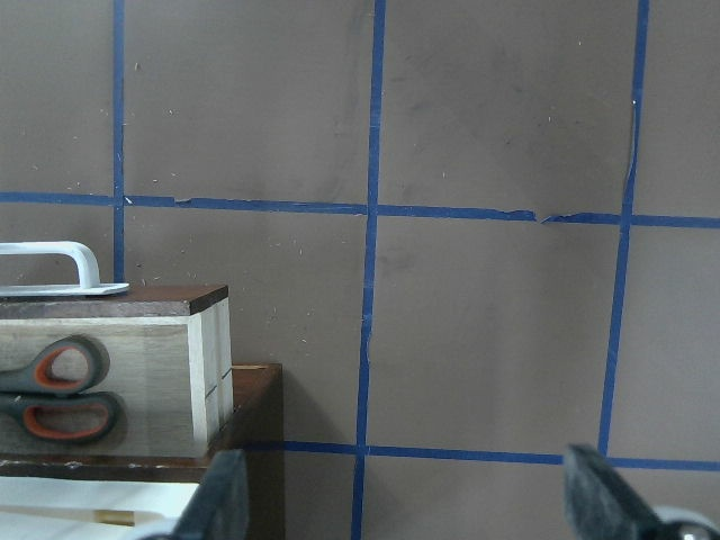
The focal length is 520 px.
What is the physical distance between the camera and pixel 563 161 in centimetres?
48.6

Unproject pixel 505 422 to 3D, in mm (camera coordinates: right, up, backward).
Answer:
(142, -149, -516)

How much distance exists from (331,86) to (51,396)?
1.121 ft

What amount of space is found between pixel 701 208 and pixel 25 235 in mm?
648

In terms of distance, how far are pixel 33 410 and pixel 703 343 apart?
0.569 metres

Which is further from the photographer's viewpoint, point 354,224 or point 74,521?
point 354,224

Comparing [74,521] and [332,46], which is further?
[332,46]

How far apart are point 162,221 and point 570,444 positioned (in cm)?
45.6

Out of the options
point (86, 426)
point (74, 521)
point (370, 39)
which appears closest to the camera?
point (74, 521)

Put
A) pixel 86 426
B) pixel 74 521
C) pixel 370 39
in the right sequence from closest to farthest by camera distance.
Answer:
pixel 74 521
pixel 86 426
pixel 370 39

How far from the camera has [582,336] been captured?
0.504 metres

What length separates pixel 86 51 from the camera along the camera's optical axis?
48.9 cm

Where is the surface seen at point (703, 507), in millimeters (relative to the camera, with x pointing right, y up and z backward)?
(343, -236, -519)

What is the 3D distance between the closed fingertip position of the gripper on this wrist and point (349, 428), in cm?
37.5

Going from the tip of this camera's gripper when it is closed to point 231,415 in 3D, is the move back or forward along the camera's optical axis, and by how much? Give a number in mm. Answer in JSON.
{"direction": "forward", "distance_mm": 229}

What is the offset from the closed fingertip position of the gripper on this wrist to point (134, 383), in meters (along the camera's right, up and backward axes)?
(-0.169, -0.019, -0.199)

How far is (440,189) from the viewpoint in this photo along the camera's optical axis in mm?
493

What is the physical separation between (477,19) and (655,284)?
11.73 inches

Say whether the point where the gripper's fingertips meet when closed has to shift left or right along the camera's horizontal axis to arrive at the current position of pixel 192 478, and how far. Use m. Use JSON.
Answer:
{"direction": "left", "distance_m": 0.113}

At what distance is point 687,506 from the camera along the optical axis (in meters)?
0.519

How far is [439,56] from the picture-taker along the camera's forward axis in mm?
479

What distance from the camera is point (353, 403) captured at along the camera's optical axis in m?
0.519

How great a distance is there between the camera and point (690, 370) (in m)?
0.504

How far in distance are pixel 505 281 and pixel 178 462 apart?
326 millimetres

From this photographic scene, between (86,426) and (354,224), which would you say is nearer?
(86,426)

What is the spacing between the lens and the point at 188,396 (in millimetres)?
357

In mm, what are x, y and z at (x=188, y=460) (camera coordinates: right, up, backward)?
(-110, -120, -332)
